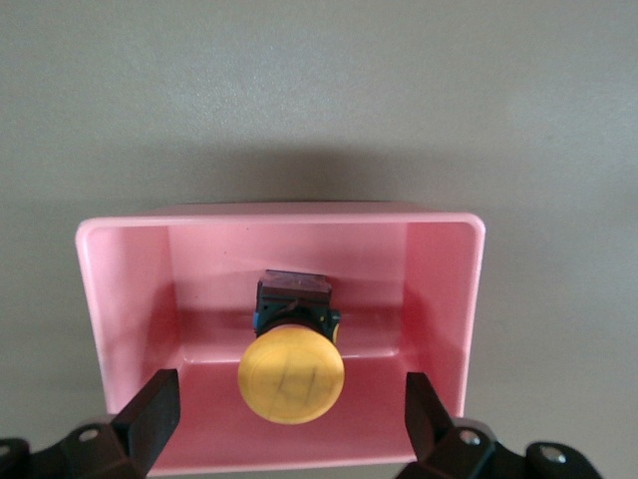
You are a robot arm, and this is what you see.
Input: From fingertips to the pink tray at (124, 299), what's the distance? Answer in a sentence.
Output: The gap between the jaw tips and the pink tray at (124, 299) is about 3.1 inches.
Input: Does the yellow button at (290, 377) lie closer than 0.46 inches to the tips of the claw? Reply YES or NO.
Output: NO
